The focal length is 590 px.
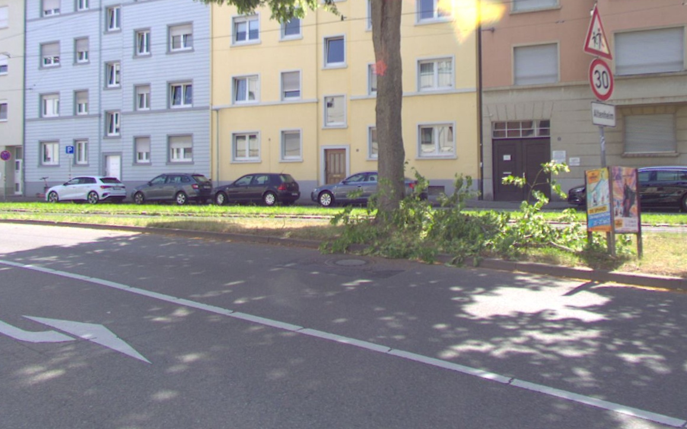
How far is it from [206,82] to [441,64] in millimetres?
12863

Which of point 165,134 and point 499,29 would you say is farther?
point 165,134

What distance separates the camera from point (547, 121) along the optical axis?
2863cm

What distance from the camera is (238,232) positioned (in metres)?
11.9

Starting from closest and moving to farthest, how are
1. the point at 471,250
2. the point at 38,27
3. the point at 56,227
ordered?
the point at 471,250, the point at 56,227, the point at 38,27

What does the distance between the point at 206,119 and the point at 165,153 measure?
3295 millimetres

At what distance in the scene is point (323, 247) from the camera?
32.7ft

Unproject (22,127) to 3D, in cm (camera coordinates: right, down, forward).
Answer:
(-2051, -541, 3758)

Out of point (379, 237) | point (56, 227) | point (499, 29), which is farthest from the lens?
point (499, 29)

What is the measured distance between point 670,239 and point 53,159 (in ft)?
119

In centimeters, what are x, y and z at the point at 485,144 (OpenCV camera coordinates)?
(619, -297, 2561)

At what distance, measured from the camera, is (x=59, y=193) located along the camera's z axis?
3004 centimetres

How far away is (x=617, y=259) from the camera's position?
7520 mm

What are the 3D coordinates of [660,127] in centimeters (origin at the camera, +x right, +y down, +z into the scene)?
(1242, -330, 2291)

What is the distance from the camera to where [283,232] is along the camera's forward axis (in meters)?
11.5

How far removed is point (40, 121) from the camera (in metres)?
36.9

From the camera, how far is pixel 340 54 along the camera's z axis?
105 feet

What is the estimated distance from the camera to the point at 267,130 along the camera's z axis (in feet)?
98.8

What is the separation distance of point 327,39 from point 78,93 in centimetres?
1691

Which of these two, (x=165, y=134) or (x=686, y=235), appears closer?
(x=686, y=235)

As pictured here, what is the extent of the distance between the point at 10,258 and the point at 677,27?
2284 cm

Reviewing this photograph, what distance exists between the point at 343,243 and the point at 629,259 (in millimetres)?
4374

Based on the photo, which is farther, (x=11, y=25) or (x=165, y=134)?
(x=11, y=25)
